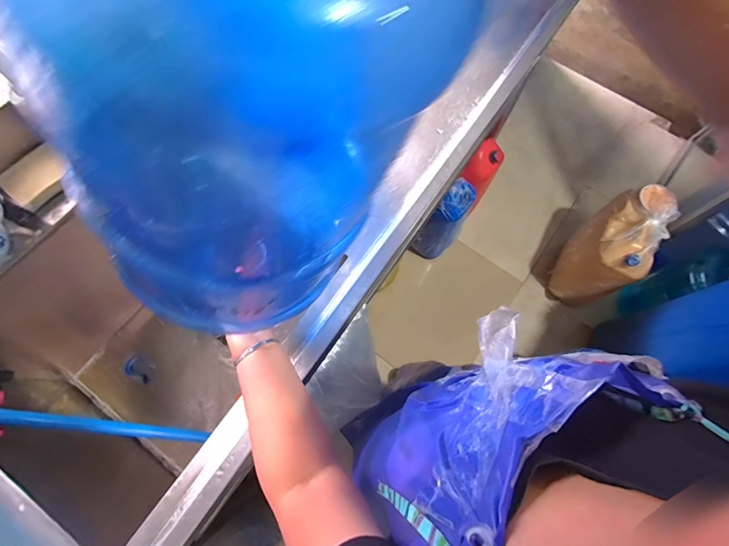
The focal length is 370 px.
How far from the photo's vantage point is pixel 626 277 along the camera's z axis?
46.71 inches

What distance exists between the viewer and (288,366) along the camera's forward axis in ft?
1.449

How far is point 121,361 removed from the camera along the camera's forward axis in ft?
2.877

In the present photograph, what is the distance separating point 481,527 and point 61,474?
0.673 metres

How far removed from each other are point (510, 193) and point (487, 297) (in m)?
0.495

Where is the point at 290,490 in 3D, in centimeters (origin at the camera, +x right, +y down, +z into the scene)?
(-7.4, 21.7, 36.6)

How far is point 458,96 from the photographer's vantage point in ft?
2.330

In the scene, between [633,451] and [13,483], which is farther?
[13,483]

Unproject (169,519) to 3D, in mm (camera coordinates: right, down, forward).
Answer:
(-253, 319, 476)

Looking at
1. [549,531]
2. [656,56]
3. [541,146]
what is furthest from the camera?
[541,146]

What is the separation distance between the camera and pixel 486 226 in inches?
62.27

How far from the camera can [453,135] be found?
2.266 feet

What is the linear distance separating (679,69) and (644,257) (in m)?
1.101

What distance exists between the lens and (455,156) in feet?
2.161

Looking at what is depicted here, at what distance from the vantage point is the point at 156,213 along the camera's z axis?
0.389 meters

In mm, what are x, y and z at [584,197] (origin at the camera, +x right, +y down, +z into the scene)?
(975, -334, 1632)

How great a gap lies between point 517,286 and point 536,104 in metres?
0.887

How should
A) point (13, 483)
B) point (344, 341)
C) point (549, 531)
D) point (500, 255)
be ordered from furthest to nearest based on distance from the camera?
point (500, 255) > point (344, 341) > point (13, 483) > point (549, 531)

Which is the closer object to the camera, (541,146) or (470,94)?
(470,94)

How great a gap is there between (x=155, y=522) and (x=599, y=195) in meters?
1.867

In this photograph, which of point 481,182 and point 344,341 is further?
point 481,182

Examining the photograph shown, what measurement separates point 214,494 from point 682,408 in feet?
1.707

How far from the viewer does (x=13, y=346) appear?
82.9cm
